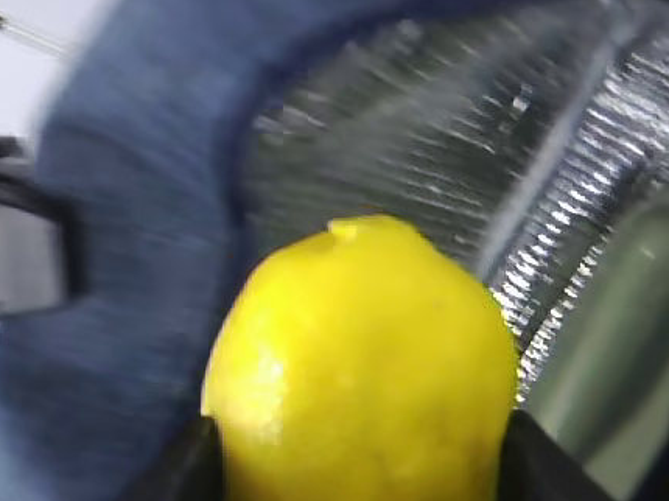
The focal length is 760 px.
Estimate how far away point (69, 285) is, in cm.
16.4
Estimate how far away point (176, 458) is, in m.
0.099
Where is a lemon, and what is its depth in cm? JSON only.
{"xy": [360, 386], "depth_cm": 10.0}
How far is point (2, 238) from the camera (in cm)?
15.7
